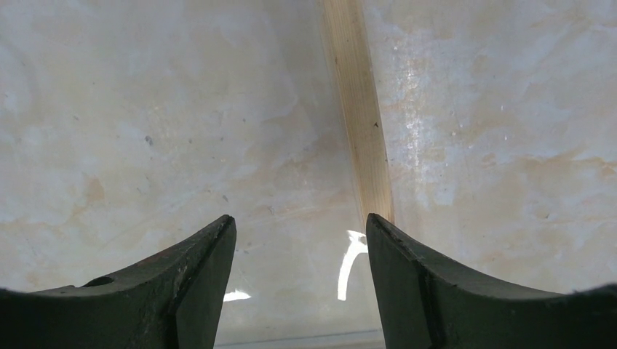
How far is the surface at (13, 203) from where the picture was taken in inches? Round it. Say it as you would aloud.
eight inches
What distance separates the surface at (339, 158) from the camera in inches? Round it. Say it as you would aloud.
seven inches
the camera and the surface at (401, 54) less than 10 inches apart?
yes
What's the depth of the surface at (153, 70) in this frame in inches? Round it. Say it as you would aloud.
seven inches
